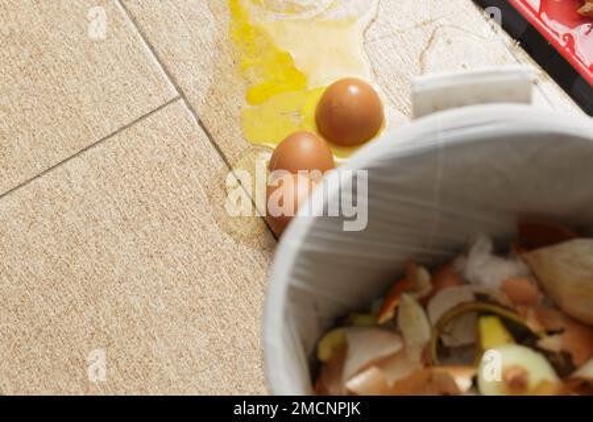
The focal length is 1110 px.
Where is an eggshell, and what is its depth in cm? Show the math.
Location: (302, 153)
Endpoints: (272, 156), (332, 153)
Apparent span = √((332 − 272)² + (156 − 153)²) = 60 px
Physical span ≈ 4.0 cm
Depth = focal length × physical span ÷ apparent span = 1110 × 4.0 ÷ 60 = 74.0 cm
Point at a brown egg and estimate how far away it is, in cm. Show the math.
Location: (349, 112)
Endpoints: (324, 136), (376, 91)
Apparent span = √((376 − 324)² + (136 − 91)²) = 69 px
Physical span ≈ 4.7 cm
Depth = focal length × physical span ÷ apparent span = 1110 × 4.7 ÷ 69 = 75.6 cm
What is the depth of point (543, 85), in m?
0.797
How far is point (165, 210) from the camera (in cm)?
77.3
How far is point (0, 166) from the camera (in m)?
0.795
